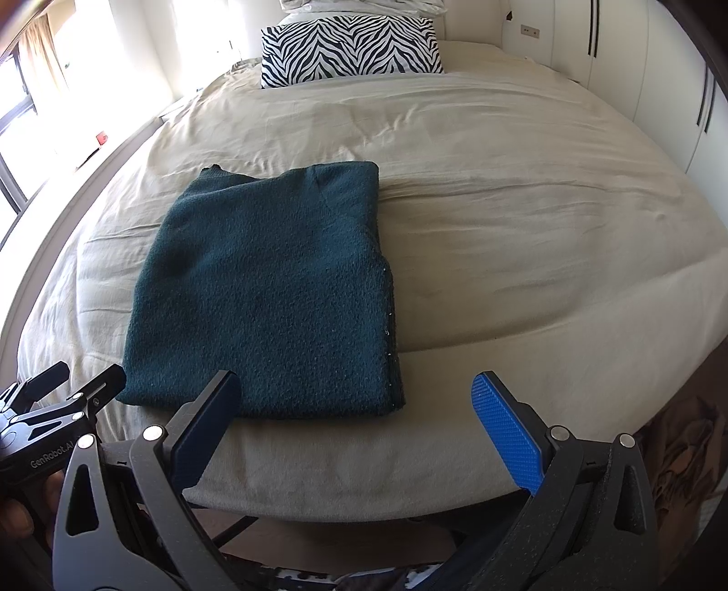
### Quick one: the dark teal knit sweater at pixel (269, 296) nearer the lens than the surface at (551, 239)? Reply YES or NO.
YES.

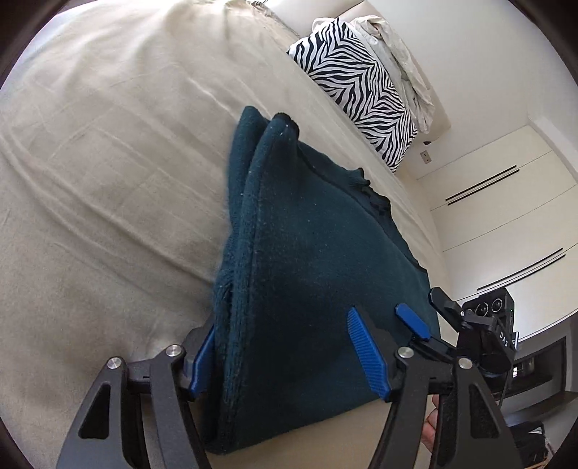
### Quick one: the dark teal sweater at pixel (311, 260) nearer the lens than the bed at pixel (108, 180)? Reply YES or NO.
NO.

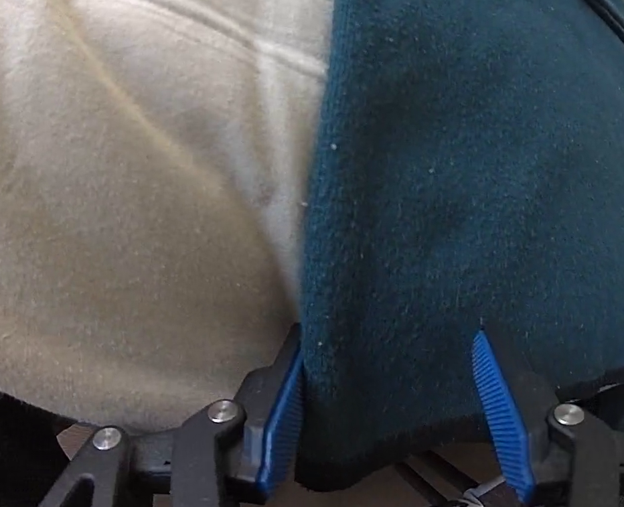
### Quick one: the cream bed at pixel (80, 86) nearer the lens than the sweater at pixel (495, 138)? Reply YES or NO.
YES.

